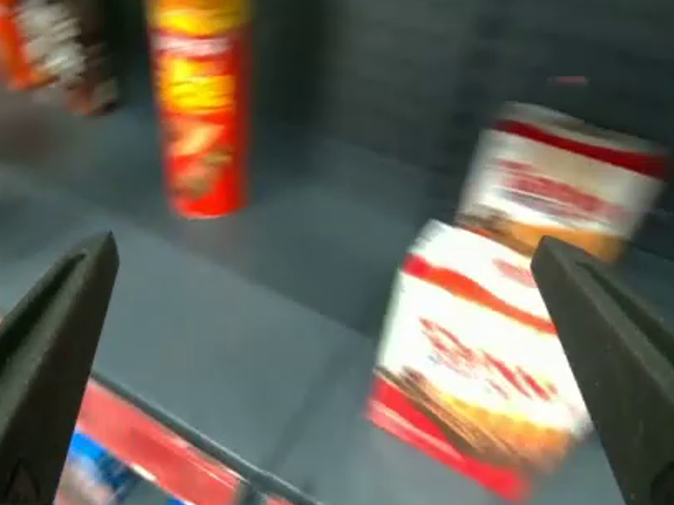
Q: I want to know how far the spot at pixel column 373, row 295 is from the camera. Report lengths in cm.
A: 43.2 cm
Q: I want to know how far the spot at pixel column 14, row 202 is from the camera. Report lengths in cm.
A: 46.1 cm
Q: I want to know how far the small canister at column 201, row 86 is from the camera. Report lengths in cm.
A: 40.4 cm
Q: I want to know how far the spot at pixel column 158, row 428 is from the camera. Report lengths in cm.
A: 33.6 cm
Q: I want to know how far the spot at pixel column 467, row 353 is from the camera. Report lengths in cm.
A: 27.5 cm
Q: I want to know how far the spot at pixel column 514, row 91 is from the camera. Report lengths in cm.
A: 43.9 cm
